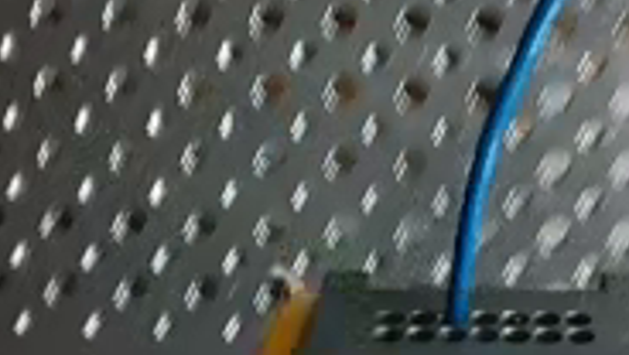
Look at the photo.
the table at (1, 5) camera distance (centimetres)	30
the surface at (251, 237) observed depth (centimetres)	30
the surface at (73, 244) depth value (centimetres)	31
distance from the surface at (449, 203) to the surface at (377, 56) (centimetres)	5
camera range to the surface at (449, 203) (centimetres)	28
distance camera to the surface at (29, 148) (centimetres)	30
